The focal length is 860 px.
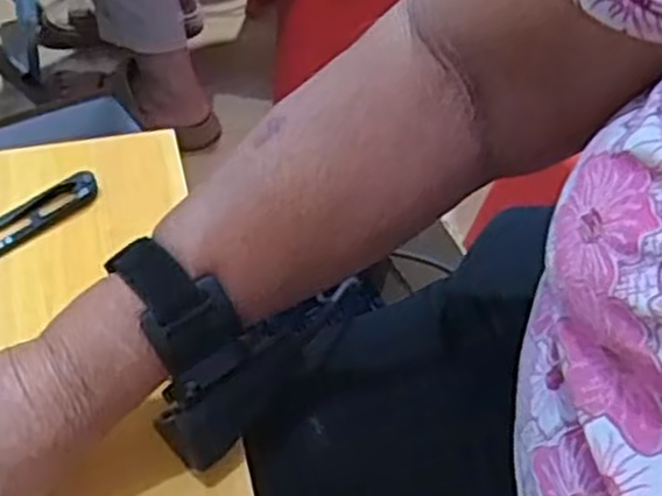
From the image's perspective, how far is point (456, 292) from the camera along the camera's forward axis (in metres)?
0.45

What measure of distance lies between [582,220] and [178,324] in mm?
161

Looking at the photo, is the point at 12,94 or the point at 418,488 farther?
the point at 12,94

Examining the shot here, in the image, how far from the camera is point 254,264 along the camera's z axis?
1.150ft

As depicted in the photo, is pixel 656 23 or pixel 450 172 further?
pixel 450 172

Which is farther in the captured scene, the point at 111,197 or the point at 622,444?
the point at 111,197

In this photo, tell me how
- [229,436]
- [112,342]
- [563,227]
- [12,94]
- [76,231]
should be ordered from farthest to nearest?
[12,94]
[76,231]
[229,436]
[112,342]
[563,227]

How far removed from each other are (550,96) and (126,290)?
0.605 feet

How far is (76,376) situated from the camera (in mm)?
336

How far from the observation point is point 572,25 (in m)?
0.30

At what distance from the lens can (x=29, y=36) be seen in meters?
1.33

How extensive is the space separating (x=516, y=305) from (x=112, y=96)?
0.84m

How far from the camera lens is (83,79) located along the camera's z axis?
3.998 feet

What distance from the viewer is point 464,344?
16.90 inches

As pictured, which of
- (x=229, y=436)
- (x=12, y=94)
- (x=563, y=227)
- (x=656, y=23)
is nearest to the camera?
(x=656, y=23)

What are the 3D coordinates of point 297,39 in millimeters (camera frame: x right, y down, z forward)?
(-42, -267, 1095)

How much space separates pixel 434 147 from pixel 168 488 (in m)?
0.19

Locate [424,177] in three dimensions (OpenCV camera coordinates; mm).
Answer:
(39, -29, 358)

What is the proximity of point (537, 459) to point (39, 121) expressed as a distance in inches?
35.44

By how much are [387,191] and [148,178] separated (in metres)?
0.20

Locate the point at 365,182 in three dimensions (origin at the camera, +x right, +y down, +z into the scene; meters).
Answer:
(0.014, -0.027, 0.350)

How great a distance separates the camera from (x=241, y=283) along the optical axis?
1.158 ft

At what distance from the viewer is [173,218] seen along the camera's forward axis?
36.4 cm
